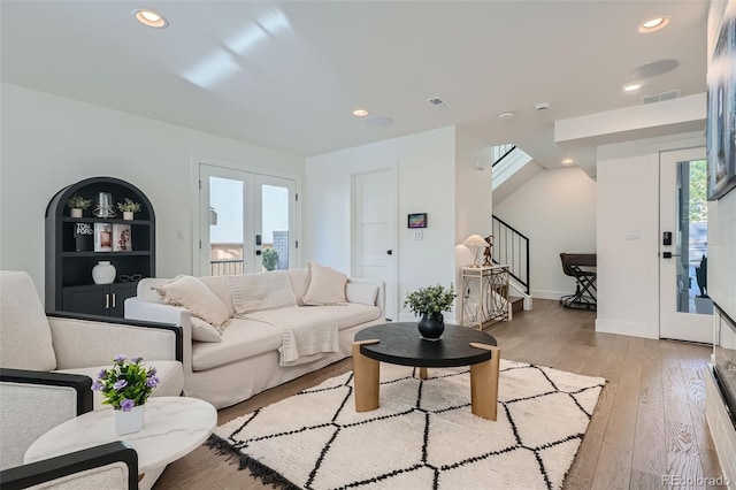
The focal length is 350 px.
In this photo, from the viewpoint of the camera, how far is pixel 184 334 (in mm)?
2084

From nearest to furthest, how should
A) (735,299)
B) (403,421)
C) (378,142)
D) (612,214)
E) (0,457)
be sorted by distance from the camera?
(0,457) → (735,299) → (403,421) → (612,214) → (378,142)

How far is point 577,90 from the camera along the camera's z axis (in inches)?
129

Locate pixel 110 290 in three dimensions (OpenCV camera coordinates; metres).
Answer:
(-2.51, 0.44, 3.46)

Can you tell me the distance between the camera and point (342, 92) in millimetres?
3363

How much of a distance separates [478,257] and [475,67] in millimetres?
2782

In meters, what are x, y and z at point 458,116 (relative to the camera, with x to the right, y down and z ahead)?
(1.02, -1.45, 4.01)

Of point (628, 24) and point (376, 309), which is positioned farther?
point (376, 309)

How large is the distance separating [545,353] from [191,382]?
3.05m

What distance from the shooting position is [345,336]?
10.5 ft

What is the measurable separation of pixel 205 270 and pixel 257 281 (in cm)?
173

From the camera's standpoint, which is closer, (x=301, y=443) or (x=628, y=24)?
(x=301, y=443)

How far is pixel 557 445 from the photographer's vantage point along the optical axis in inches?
71.6

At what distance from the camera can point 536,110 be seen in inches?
150

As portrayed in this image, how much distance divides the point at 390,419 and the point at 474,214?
132 inches

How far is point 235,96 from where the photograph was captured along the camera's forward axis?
135 inches

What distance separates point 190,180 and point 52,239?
5.24 feet

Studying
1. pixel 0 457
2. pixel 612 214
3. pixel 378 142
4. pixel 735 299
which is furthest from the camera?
pixel 378 142

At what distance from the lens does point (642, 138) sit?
157 inches

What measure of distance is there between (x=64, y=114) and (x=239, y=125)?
165 centimetres

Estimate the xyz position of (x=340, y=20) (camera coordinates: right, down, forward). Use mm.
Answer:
(-172, -1428, 2252)

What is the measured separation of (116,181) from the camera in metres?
3.51

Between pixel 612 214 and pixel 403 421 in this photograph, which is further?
pixel 612 214
